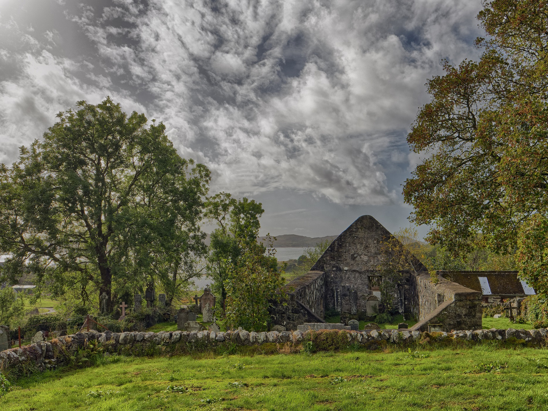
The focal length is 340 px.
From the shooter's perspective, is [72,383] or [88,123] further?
[88,123]

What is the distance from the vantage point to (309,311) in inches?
539

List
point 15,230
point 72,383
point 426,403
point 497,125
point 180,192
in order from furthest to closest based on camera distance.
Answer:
point 180,192
point 15,230
point 497,125
point 72,383
point 426,403

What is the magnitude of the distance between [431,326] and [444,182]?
18.0 ft

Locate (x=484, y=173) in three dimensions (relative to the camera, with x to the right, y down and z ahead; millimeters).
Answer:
(7404, -1114, 11833)

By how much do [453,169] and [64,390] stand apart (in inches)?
527

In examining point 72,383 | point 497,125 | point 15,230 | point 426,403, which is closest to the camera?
point 426,403

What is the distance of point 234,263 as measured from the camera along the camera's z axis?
25.0m

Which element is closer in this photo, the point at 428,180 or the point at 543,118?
the point at 543,118

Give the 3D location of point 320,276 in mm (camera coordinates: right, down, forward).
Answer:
(2661, 4095, 19267)

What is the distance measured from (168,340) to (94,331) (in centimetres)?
238

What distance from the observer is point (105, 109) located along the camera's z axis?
21929 millimetres

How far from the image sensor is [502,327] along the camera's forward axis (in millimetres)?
14125

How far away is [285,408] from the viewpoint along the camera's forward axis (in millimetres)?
5064

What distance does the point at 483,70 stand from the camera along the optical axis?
11.2 meters

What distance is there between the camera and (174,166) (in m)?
23.5

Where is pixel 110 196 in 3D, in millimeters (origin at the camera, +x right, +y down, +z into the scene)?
(-10817, -580, 22316)

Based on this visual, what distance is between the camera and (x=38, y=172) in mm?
20615

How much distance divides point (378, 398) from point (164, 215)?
62.1 feet

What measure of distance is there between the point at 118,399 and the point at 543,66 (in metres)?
12.5

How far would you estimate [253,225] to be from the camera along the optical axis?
83.1ft

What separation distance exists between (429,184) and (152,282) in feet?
61.1

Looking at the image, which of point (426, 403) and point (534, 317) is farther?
point (534, 317)
